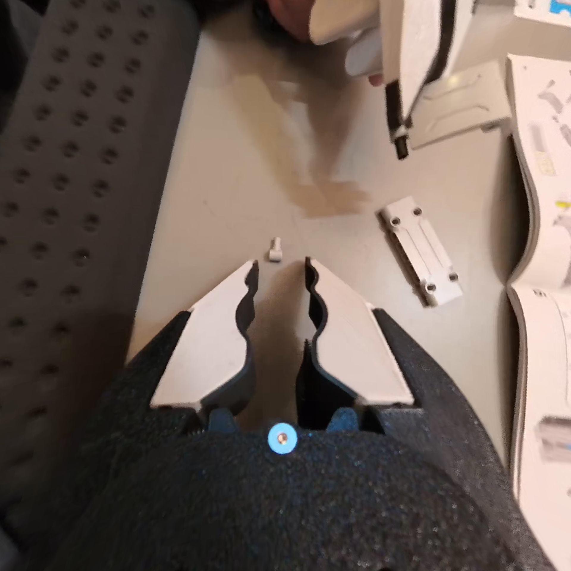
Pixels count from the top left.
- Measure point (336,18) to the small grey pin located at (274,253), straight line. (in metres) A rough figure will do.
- 0.11 m
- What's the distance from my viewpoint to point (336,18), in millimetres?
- 109 mm
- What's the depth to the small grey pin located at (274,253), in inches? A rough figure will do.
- 6 in
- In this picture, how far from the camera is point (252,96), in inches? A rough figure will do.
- 7 in
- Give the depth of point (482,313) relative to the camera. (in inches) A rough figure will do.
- 6 in
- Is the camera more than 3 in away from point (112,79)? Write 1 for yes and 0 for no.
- 1
